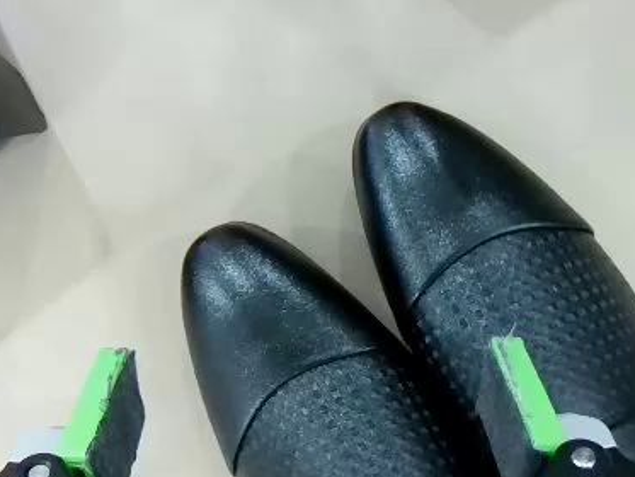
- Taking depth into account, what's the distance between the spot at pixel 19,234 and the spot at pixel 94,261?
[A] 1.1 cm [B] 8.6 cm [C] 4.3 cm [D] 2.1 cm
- C
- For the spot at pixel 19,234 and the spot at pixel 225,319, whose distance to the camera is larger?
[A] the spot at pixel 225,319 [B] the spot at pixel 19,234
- B
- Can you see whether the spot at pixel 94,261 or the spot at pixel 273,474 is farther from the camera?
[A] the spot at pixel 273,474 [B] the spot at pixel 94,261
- B
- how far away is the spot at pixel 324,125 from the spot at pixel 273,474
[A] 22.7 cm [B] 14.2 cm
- B
